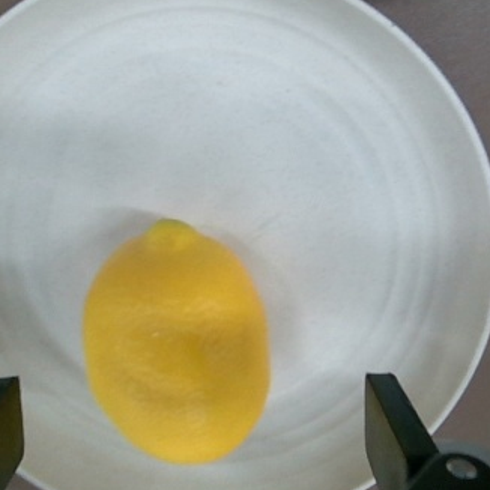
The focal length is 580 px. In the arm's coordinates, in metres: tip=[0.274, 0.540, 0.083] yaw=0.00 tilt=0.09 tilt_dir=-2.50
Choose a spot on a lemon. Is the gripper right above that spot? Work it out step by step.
Lemon: pixel (173, 322)
Going straight down, the gripper lands at: (204, 342)
Error right in the picture ~ -0.010 m
Error up in the picture ~ 0.006 m
Picture right, in the arm's axes = (cos(yaw), sin(yaw)) = (cos(0.00), sin(0.00)) = (1.000, 0.000)
Picture up, in the arm's axes = (-sin(yaw), cos(yaw)) = (0.000, 1.000)
Move = error right * picture right + error up * picture up = -0.010 * (1.000, 0.000) + 0.006 * (0.000, 1.000) = (-0.010, 0.006) m
Target = tip + move = (0.274, 0.540) + (-0.010, 0.006) = (0.264, 0.546) m
Length of the move = sqrt((-0.010)**2 + 0.006**2) = 0.012 m
Lined up (within 0.02 m)? 0.012 < 0.02, so yes
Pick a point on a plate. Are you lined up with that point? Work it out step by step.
Plate: pixel (220, 92)
Going straight down, the gripper lands at: (204, 342)
Error right in the picture ~ 0.002 m
Error up in the picture ~ 0.079 m
Picture right, in the arm's axes = (cos(yaw), sin(yaw)) = (cos(0.00), sin(0.00)) = (1.000, 0.000)
Picture up, in the arm's axes = (-sin(yaw), cos(yaw)) = (0.000, 1.000)
Move = error right * picture right + error up * picture up = 0.002 * (1.000, 0.000) + 0.079 * (0.000, 1.000) = (0.002, 0.079) m
Target = tip + move = (0.274, 0.540) + (0.002, 0.079) = (0.276, 0.619) m
Length of the move = sqrt(0.002**2 + 0.079**2) = 0.079 m
Lined up (within 0.02 m)? 0.079 >= 0.02, so no
